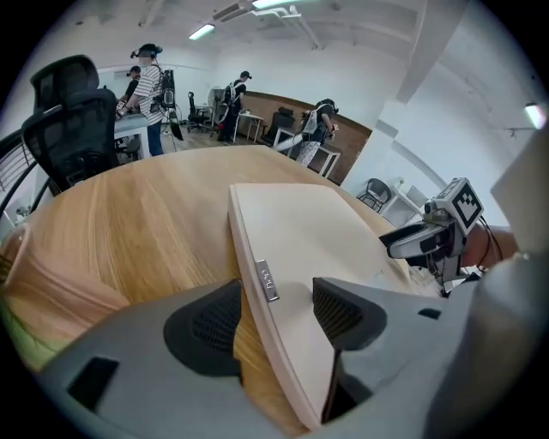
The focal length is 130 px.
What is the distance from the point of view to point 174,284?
12.5 centimetres

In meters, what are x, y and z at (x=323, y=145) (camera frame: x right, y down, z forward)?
(0.897, -1.344, 2.175)

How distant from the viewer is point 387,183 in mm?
2101

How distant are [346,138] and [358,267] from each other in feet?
9.976

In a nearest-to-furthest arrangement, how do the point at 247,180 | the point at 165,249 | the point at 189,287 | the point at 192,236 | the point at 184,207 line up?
the point at 189,287
the point at 165,249
the point at 192,236
the point at 184,207
the point at 247,180

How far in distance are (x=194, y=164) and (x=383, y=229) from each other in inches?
26.91

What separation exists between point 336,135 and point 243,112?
2.349 meters

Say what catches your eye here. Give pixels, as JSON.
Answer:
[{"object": "small metal tag", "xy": [268, 279]}, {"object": "black office chair", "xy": [74, 112]}]

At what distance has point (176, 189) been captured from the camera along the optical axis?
24.1 centimetres

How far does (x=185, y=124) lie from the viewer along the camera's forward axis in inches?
138.03

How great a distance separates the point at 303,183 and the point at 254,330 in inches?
17.16

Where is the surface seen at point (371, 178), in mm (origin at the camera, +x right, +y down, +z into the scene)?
(1889, -756, 2188)

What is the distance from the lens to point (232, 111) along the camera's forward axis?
97.29 inches

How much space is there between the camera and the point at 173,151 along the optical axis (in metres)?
1.939

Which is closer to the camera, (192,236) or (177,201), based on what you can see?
(192,236)

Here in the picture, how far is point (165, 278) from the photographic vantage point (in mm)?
125

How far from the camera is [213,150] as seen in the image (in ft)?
1.432

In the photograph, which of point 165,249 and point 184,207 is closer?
point 165,249
